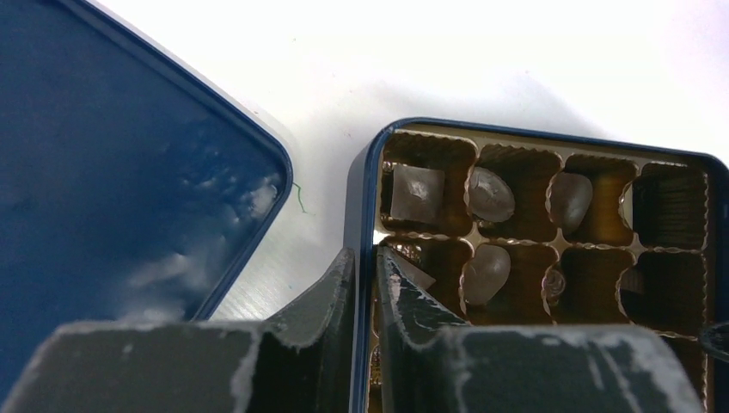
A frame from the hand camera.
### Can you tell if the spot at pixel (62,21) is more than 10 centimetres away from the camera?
Yes.

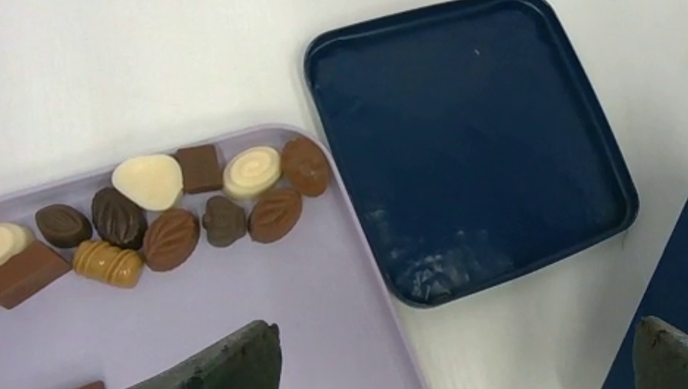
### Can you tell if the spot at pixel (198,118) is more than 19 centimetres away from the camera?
Yes.

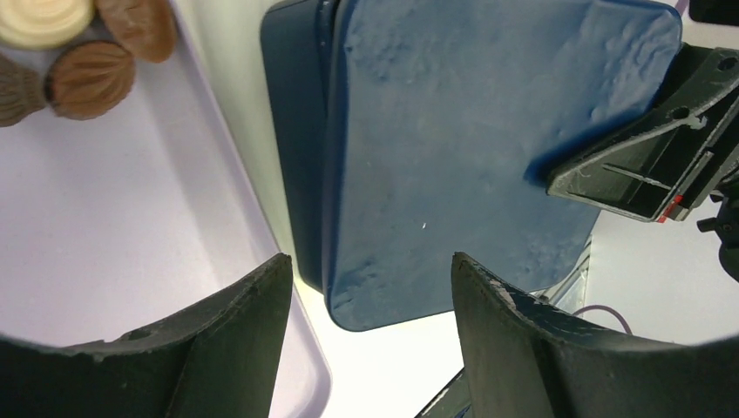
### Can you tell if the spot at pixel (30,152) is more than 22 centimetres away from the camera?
No.

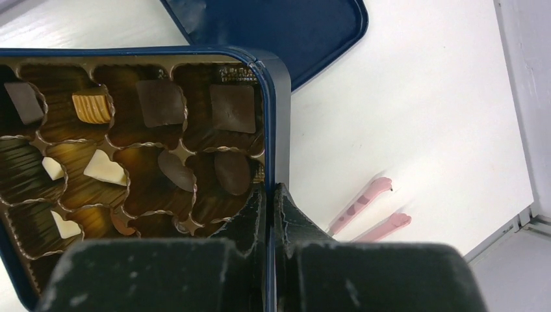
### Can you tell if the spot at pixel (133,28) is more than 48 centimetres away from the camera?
No.

